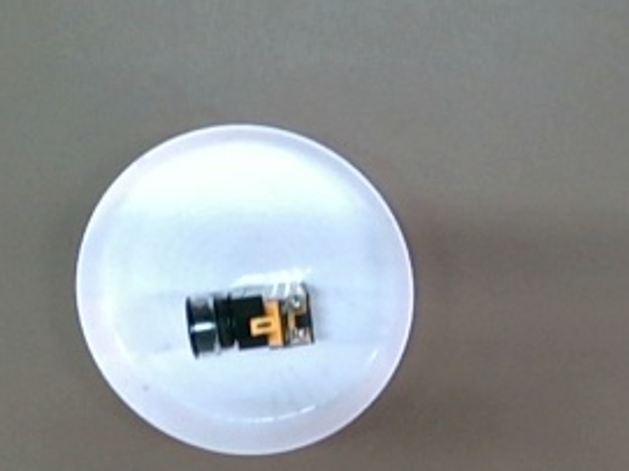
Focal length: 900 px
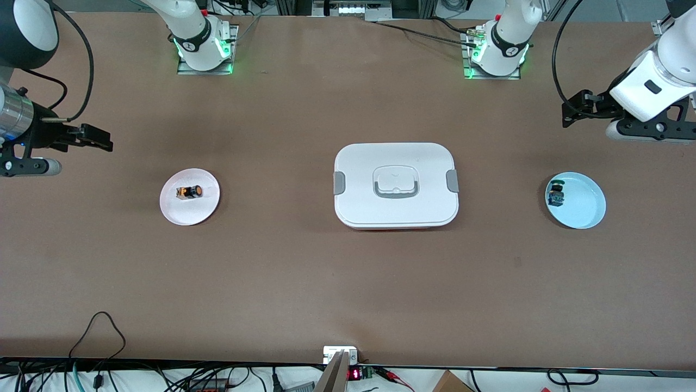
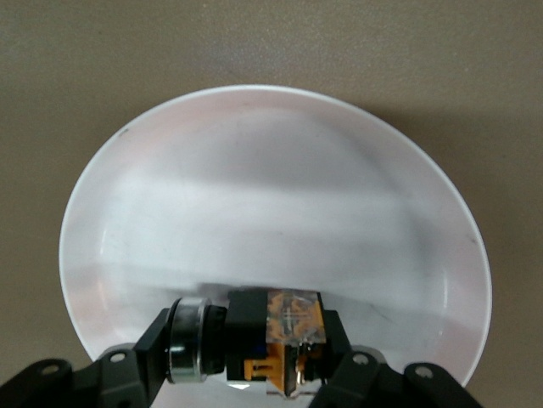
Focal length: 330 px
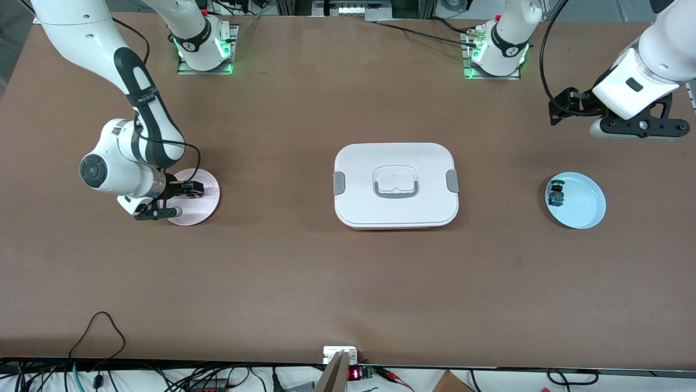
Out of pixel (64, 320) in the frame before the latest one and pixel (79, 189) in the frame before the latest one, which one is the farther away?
pixel (64, 320) in the frame before the latest one
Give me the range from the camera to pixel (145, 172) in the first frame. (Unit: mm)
499
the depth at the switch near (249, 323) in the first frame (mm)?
478
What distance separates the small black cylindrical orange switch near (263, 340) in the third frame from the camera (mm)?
124
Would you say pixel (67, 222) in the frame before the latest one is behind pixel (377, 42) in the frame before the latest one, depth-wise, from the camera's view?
yes
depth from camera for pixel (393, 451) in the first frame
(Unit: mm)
527
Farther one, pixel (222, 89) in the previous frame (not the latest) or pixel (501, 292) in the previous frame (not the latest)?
pixel (501, 292) in the previous frame (not the latest)
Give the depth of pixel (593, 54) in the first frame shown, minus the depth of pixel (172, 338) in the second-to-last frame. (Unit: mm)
361
